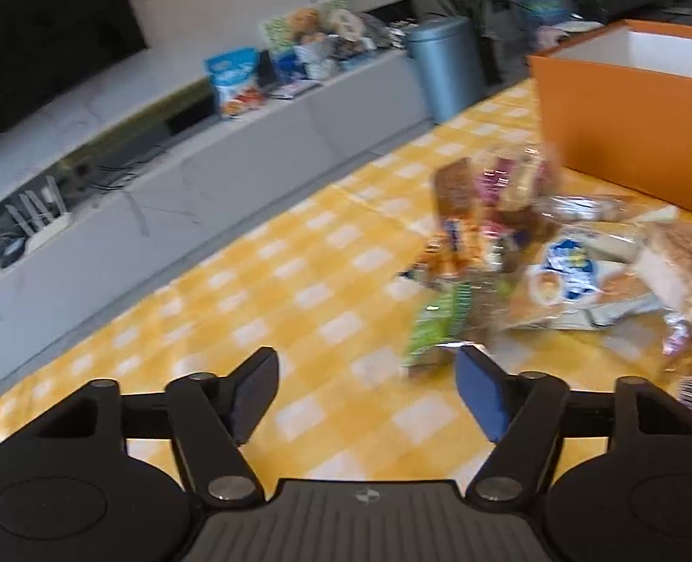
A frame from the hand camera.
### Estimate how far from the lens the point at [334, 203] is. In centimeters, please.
approx. 50.7 cm

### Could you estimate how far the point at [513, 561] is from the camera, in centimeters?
approx. 4.7 cm

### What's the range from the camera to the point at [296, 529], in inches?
approx. 2.2 in

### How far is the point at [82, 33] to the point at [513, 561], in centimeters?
approx. 161.2 cm

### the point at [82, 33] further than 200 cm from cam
nope

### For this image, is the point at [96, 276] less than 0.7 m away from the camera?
nope

